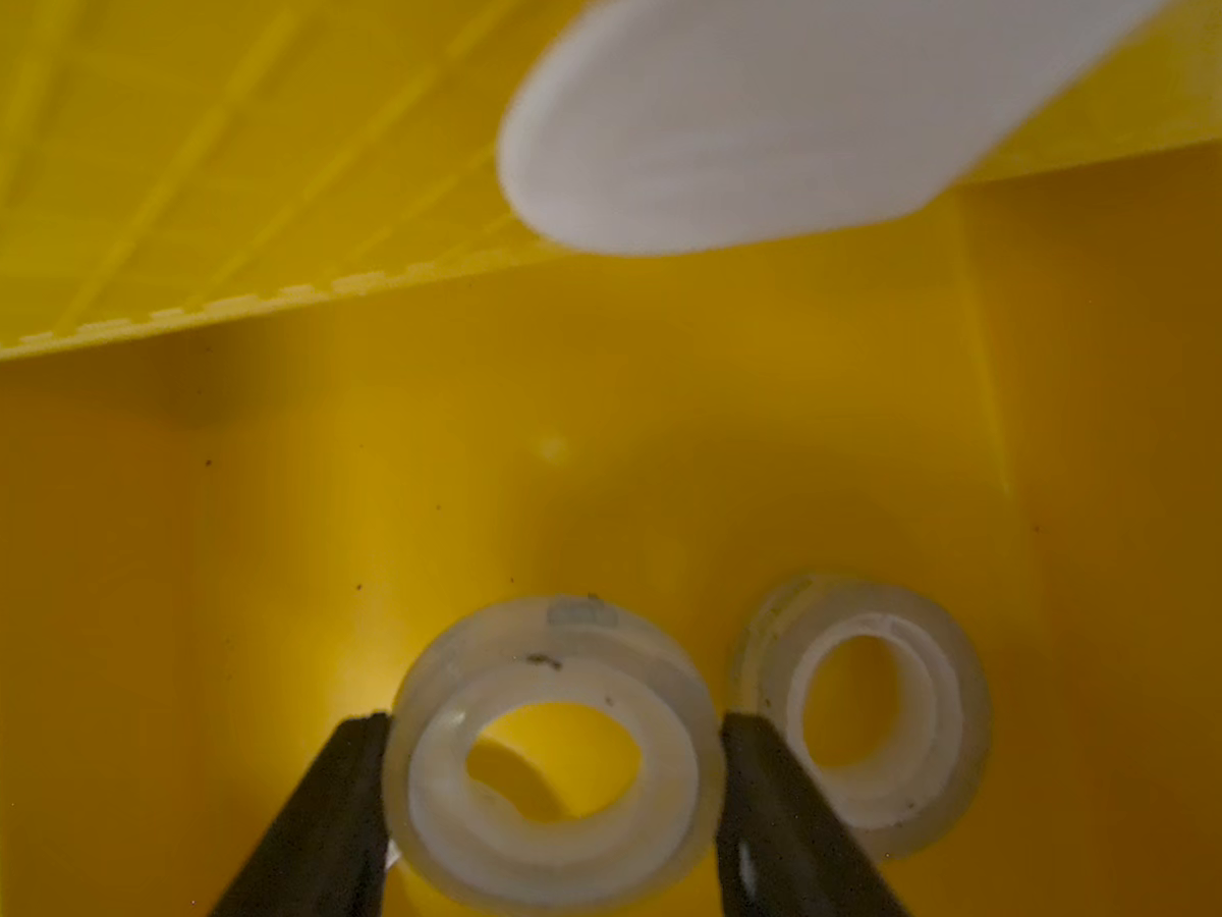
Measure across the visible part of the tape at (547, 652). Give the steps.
True size ≈ 4.2 cm
Opposite edges: (506, 603), (592, 913)
Size in pixels = √((592 - 506)² + (913 - 603)²) = 322 px
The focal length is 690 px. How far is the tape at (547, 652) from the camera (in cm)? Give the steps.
Depth = focal length · true size / size in pixels = 690 · 4.2 / 322 = 9.0 cm
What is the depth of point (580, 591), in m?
0.144
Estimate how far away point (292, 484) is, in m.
0.146
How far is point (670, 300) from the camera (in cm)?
15.2
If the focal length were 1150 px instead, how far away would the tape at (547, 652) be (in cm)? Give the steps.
Depth = focal length · true size / size in pixels = 1150 · 4.2 / 322 = 15.0 cm
